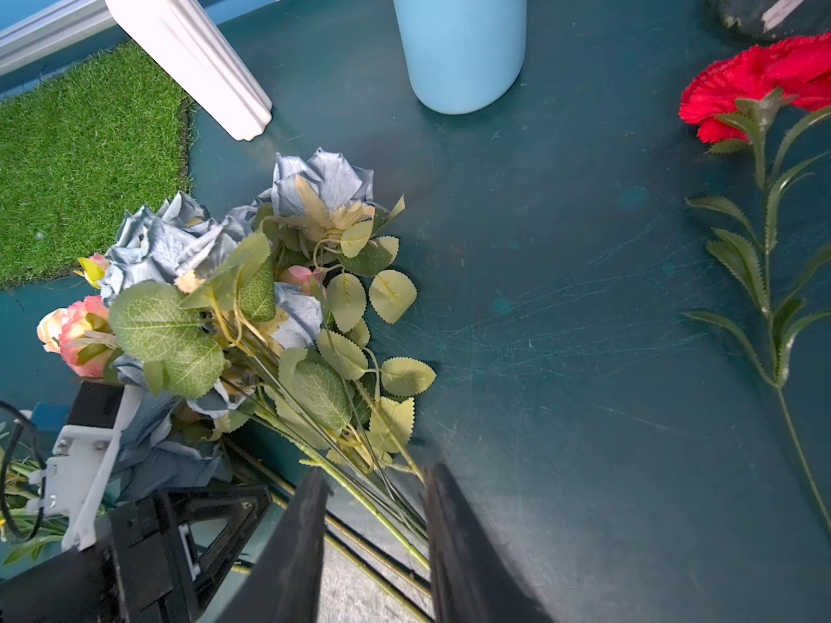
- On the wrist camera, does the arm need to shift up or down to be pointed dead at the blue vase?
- In the picture, up.
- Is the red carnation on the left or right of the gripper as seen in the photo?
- The answer is right.
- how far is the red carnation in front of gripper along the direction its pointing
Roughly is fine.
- 7 in from the fingertips.
